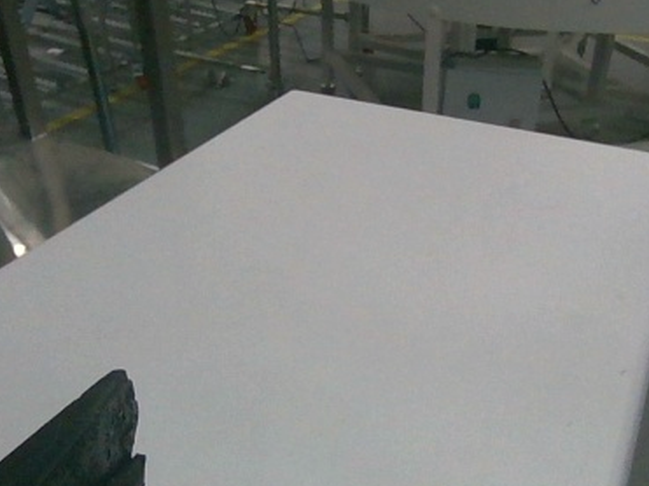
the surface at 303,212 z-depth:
65 centimetres
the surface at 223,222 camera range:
64 centimetres
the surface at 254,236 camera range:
62 centimetres
